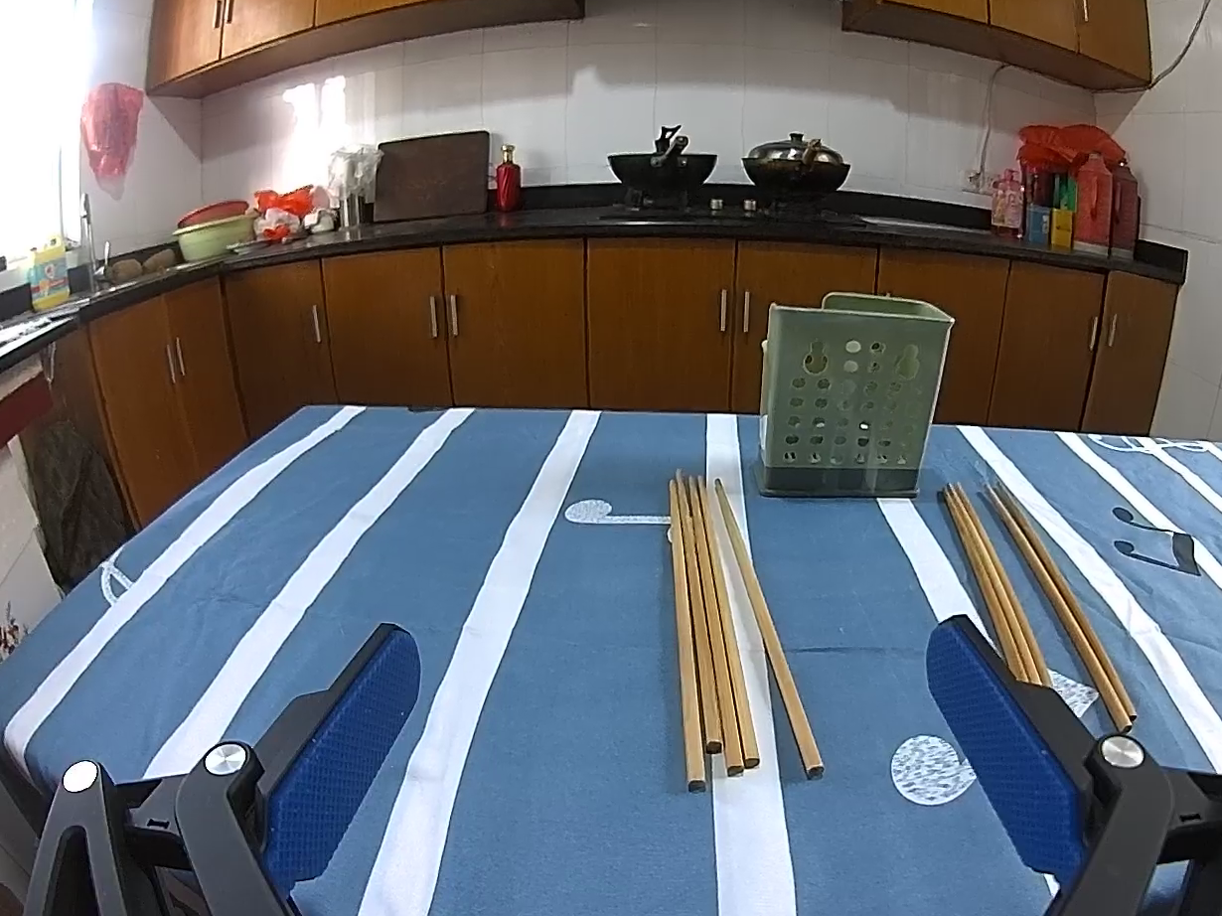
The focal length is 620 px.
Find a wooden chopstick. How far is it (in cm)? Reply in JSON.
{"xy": [738, 546], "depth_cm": 38.9}
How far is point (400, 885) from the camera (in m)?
0.17
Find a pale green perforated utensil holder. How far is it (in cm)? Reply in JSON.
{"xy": [854, 367], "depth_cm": 41.4}
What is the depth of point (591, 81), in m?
1.78
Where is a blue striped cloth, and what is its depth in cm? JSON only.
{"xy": [529, 864], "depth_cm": 18.4}
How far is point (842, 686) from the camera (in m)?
0.28
